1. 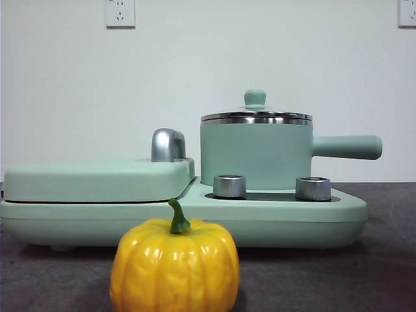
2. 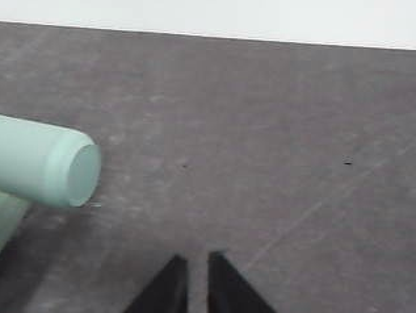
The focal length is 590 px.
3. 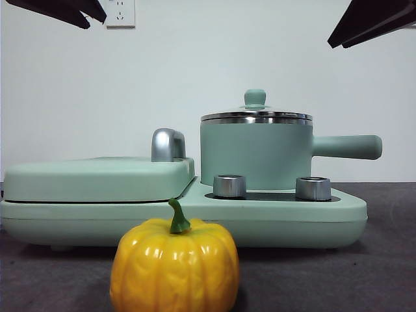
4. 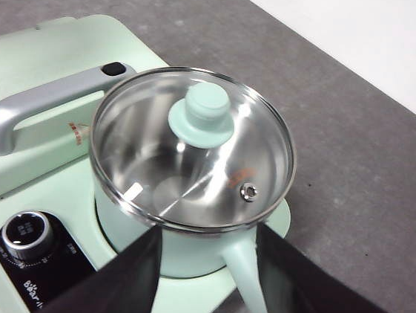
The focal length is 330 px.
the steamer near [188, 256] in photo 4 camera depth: 24 centimeters.
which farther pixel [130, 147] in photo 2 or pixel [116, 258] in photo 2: Pixel [130, 147] in photo 2.
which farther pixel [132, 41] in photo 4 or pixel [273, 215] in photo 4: Pixel [132, 41] in photo 4.
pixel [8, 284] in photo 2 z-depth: 33 centimeters.
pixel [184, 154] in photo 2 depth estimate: 47 centimeters.
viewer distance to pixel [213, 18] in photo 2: 72 centimeters.
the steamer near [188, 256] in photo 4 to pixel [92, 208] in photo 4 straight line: 11 centimeters.
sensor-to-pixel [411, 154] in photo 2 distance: 48 centimeters.
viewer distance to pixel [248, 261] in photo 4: 23 centimeters.
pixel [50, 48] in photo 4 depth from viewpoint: 37 centimeters.
